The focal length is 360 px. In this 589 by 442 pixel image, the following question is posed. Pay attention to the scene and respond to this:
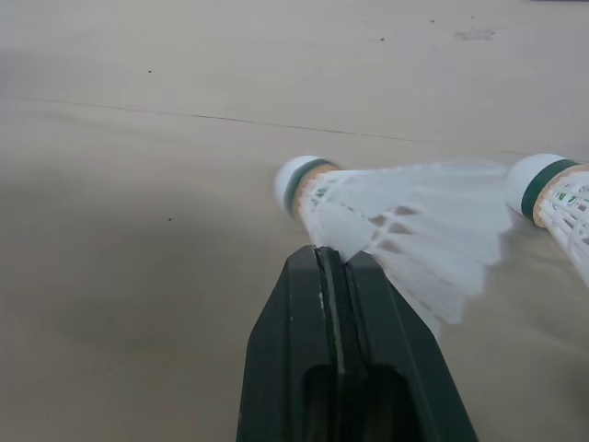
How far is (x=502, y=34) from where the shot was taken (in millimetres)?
270

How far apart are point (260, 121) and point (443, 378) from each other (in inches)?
6.73

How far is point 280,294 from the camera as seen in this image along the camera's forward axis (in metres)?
0.070

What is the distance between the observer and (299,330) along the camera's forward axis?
0.061m

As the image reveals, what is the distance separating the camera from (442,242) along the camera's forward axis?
11.9cm

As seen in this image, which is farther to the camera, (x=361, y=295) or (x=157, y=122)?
(x=157, y=122)

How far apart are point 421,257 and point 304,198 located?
4.6 cm

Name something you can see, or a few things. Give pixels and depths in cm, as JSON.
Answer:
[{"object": "pinched shuttlecock", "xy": [386, 216], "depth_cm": 12.4}]

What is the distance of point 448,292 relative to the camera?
0.342ft

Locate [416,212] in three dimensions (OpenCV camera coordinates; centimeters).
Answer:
(4.2, -0.4, 12.6)

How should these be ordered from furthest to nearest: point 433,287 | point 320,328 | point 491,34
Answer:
point 491,34 → point 433,287 → point 320,328

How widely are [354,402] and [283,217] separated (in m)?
0.088

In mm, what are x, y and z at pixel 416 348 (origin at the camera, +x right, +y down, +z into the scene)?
(20, 21, 60)

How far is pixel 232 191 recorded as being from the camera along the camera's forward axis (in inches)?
6.12

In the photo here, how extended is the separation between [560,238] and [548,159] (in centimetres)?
3.3

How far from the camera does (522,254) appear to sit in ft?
0.399

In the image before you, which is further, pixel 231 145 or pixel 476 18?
pixel 476 18

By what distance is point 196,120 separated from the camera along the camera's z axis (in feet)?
0.677
